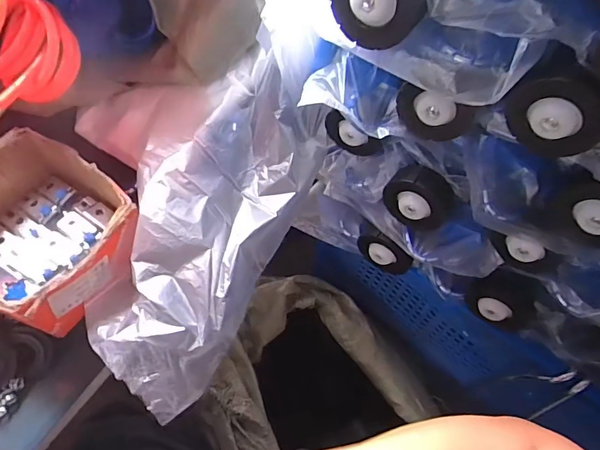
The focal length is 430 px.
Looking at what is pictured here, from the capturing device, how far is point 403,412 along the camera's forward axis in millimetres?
598

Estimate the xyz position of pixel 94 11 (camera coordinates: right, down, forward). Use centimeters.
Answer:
(-22.6, -23.5, 47.8)

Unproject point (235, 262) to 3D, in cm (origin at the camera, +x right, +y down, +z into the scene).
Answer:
(-6.0, 3.6, 40.3)

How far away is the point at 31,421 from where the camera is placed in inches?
14.81

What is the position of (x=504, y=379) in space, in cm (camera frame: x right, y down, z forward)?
(28.8, 21.8, 59.9)

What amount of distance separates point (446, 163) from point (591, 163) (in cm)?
13.1

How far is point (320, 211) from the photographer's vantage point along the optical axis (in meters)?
0.563

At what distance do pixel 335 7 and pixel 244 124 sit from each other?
0.601 feet

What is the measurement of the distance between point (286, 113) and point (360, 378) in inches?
17.06

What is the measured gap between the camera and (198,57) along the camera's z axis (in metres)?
0.441

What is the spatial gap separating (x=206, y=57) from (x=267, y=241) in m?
0.199

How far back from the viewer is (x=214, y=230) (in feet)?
1.339

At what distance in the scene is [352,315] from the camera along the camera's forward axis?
631 millimetres

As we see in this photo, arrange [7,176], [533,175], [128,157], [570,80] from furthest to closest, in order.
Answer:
[128,157] → [7,176] → [533,175] → [570,80]

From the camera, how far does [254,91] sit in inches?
19.05

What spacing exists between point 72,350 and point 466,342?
0.483 m

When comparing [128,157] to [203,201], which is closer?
[203,201]

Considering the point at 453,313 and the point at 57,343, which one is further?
the point at 453,313

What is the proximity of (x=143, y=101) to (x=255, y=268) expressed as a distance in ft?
0.760

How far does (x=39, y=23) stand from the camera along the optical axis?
37.7cm

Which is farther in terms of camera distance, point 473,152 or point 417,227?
point 417,227

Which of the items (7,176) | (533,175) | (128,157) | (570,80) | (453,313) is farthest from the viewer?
(453,313)

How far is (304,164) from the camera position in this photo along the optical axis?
47.3 centimetres
